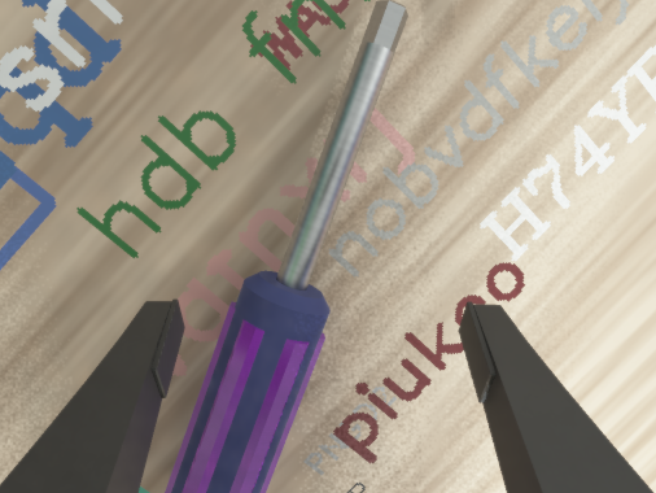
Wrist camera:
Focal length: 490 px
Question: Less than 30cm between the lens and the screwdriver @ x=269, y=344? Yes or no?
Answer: Yes.

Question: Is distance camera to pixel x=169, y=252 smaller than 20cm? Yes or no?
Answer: Yes.

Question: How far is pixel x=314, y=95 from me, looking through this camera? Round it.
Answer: 13cm.

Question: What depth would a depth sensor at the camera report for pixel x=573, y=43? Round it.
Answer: 14cm.

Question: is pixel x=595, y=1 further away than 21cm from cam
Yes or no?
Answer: No.

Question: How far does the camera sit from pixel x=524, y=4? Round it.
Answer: 13cm.

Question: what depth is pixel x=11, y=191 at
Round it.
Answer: 12cm.

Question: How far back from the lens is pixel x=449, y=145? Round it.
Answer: 13cm.

